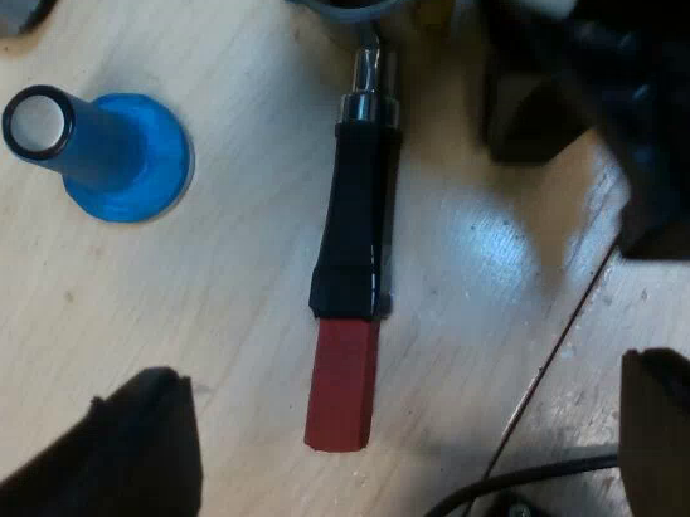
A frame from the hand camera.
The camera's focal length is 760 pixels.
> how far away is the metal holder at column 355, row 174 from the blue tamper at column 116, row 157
Estimated: 8.3 centimetres.
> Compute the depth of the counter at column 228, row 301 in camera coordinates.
Maybe 29.9 centimetres.
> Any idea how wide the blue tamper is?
4.6 centimetres
